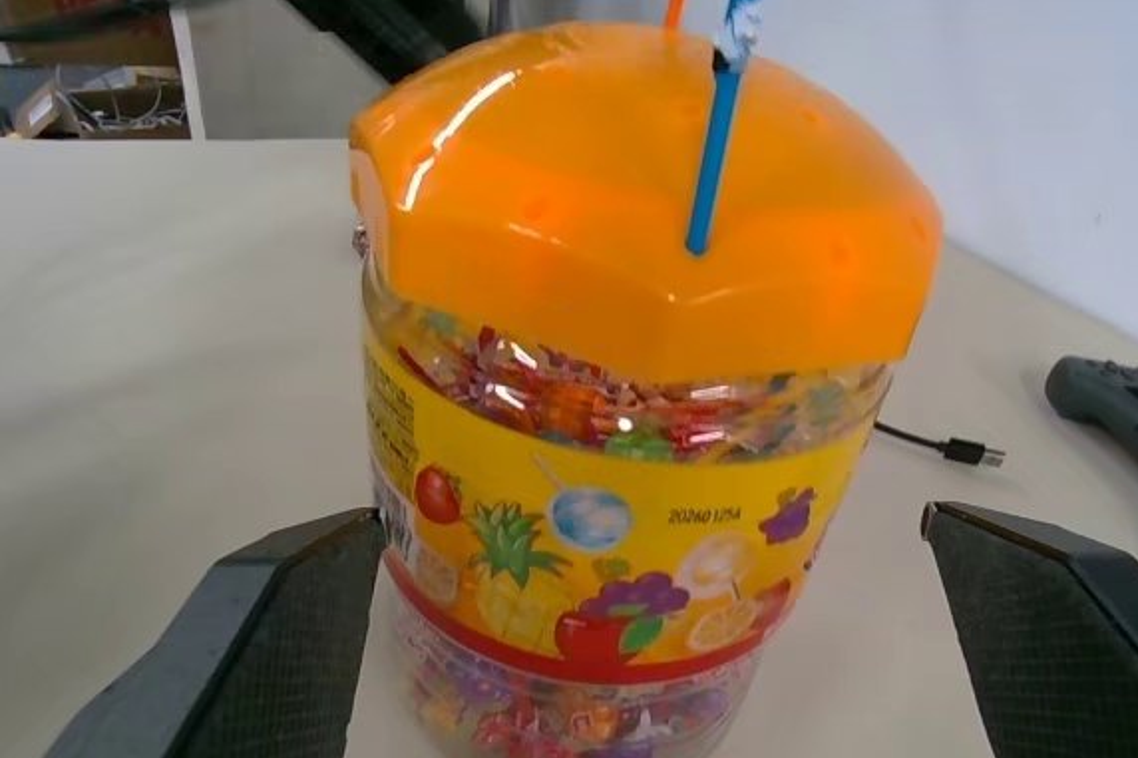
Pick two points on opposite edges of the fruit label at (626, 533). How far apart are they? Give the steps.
True size ≈ 10.7 cm
Edges: (377, 488), (809, 567)
Apparent size = √((809 − 377)² + (567 − 488)²) = 439 px
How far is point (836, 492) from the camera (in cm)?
18.1
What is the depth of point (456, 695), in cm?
21.2
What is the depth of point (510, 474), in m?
0.15
